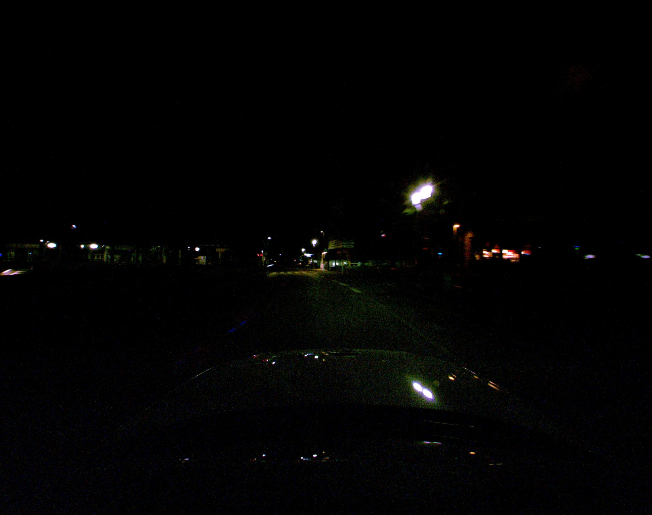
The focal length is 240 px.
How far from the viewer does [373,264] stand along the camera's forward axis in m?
33.9

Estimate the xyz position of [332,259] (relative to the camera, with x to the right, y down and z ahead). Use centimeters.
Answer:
(31, 61, 3903)

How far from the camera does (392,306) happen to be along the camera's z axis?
741cm

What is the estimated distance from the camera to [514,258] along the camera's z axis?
123ft

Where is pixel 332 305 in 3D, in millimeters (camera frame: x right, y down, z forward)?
(59, 1541, 7646)

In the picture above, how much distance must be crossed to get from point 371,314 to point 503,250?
3830cm

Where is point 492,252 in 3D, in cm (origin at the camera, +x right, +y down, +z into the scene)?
(2361, -47, 3551)

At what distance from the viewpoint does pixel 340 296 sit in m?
9.65

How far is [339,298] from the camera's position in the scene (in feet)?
29.8

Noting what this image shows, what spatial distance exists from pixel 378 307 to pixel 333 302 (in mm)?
1773

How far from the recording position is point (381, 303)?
7.86 m

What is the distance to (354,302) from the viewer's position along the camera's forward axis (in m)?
8.08

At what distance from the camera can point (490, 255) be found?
36.5 meters

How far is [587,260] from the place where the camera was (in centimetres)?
974
